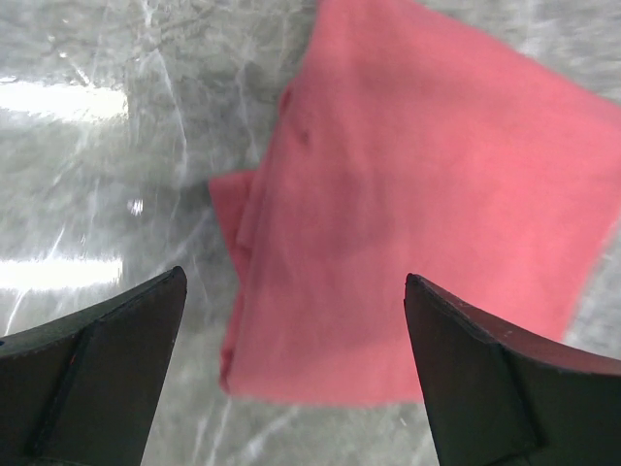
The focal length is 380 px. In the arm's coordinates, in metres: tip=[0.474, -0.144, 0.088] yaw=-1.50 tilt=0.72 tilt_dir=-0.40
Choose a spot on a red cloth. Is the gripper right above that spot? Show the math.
Red cloth: at (430, 154)
Going straight down, the gripper lands at: (271, 256)
Offset right in the image ≈ 0.087 m
Offset up in the image ≈ 0.046 m
Image right, in the arm's axes = (cos(yaw), sin(yaw)) = (cos(-1.50), sin(-1.50)) = (0.071, -0.997)
Image up, in the arm's axes = (-sin(yaw), cos(yaw)) = (0.997, 0.071)
Move = offset right × image right + offset up × image up = 0.087 × (0.071, -0.997) + 0.046 × (0.997, 0.071) = (0.052, -0.083) m
Target = tip + move = (0.474, -0.144) + (0.052, -0.083) = (0.526, -0.227) m
Distance to move = √(0.052² + (-0.083)²) = 0.098 m
Lined up (within 0.02 m)? 0.098 ≥ 0.02, so no
